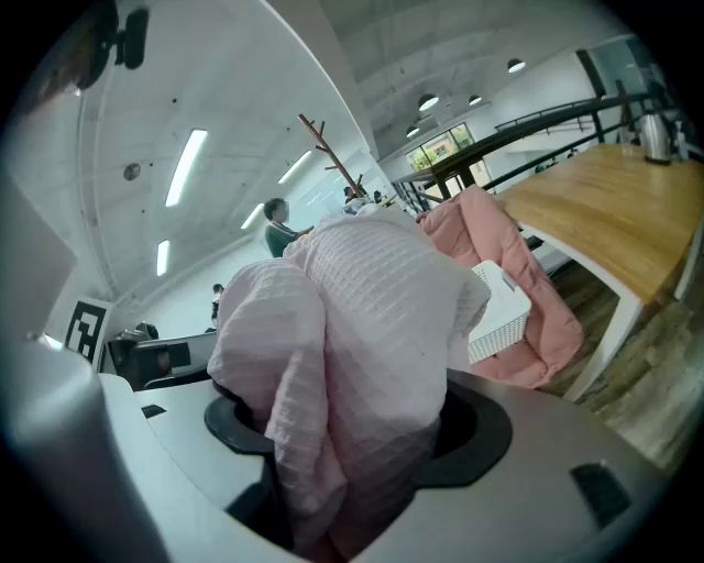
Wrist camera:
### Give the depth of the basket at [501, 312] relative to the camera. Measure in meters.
Roughly 0.463 m

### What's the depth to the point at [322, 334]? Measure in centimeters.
Roughly 6.9 cm

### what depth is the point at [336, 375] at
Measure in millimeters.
Roughly 63 mm

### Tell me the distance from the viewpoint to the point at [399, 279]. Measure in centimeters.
Roughly 7.1 cm

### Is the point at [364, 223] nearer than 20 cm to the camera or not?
Yep

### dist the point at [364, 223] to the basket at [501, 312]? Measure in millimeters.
Roughly 636 mm

